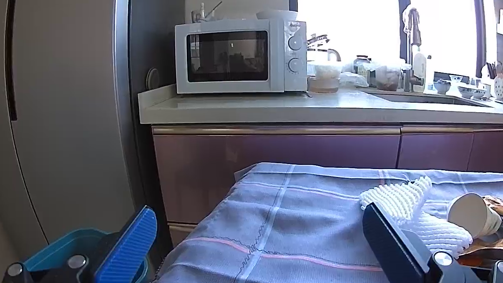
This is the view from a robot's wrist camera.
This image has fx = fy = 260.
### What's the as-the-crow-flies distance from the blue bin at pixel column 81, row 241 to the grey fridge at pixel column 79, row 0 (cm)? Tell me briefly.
Around 58.6 centimeters, point to point.

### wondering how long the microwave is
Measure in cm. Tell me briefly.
About 44.3 centimeters, I think.

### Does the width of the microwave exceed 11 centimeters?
Yes.

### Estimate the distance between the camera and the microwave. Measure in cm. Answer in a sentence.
The depth is 82.4 centimeters.

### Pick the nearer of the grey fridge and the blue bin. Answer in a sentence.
The blue bin is closer to the camera.

